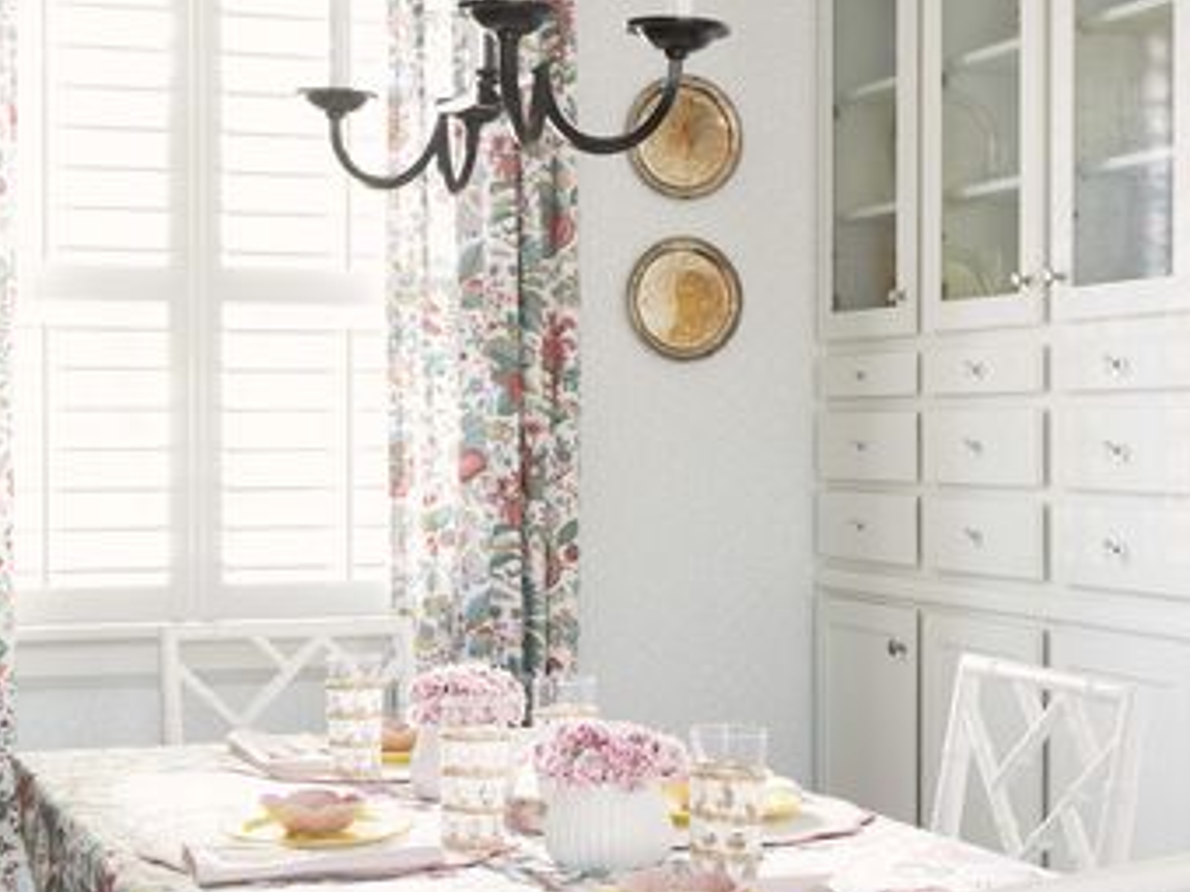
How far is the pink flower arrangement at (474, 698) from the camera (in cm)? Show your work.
Edge pixels: (410, 694), (524, 694)
Physical size ≈ 14.9 cm
Size in the image = 524 − 410 = 114 px
Focal length ≈ 2290 px
Distance from the camera = focal length × physical size ÷ size in the image = 2290 × 14.9 ÷ 114 = 299.3 cm
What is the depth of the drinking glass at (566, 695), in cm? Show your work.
Edge pixels: (534, 698), (599, 698)
Physical size ≈ 8.5 cm
Size in the image = 599 − 534 = 65 px
Distance from the camera = focal length × physical size ÷ size in the image = 2290 × 8.5 ÷ 65 = 299.5 cm
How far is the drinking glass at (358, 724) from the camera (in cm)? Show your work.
Edge pixels: (355, 666), (355, 780)
Physical size ≈ 15.5 cm
Size in the image = 780 − 666 = 114 px
Distance from the camera = focal length × physical size ÷ size in the image = 2290 × 15.5 ÷ 114 = 311.4 cm
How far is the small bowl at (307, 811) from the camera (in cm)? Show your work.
Edge pixels: (264, 806), (362, 806)
Physical size ≈ 11.5 cm
Size in the image = 362 − 264 = 98 px
Distance from the camera = focal length × physical size ÷ size in the image = 2290 × 11.5 ÷ 98 = 268.7 cm
